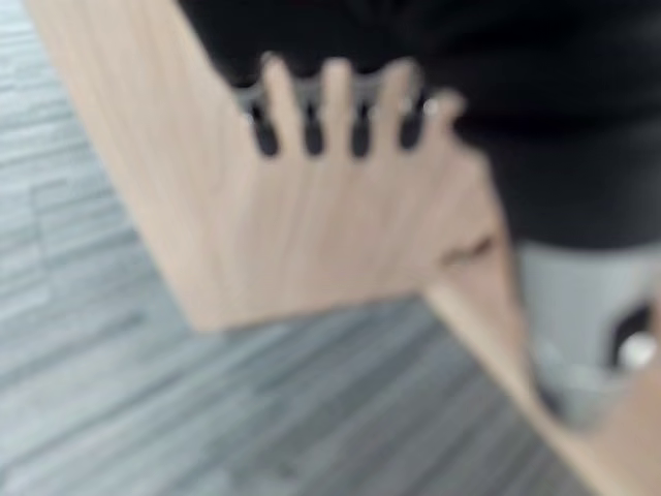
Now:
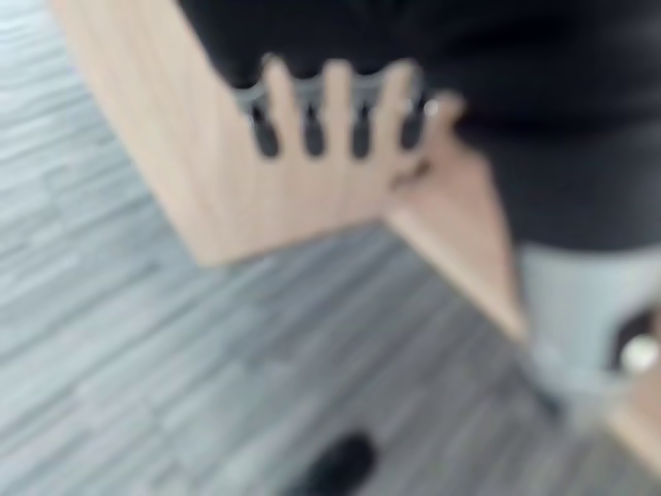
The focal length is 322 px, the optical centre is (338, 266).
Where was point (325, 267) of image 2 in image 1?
[347, 345]
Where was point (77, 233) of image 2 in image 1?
[54, 264]
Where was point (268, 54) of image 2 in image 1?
on the gripper
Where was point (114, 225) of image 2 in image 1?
[99, 260]
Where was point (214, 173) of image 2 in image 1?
[233, 230]
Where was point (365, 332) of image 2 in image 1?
[392, 445]
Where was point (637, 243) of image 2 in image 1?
on the gripper
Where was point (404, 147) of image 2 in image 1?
on the gripper
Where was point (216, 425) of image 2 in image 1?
out of view
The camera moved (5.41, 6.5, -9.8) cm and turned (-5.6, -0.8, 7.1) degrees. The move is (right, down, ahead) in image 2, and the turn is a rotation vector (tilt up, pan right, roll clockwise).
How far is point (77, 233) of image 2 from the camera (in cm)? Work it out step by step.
Same point in image 1: (54, 264)
Lens distortion: small
Corrected for the turn = (54, 264) rotated by (5.6, 0.8, -7.1) degrees = (62, 267)
Parallax in y = 267 − 233 = 34 px
Pixels from centre = 267 − 266 = 1 px
Depth = (focal length × move down − pixels from centre × move ahead) ÷ parallax = (322 × 6.5 − 1 × (-9.8)) ÷ 34 = (2093 − (-9.8)) ÷ 34 = 2102.8 ÷ 34 = 61.8 cm
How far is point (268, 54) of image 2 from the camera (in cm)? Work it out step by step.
Same point in image 1: it moves with the camera, so can't triangulate
Depth ≈ 8.2 cm
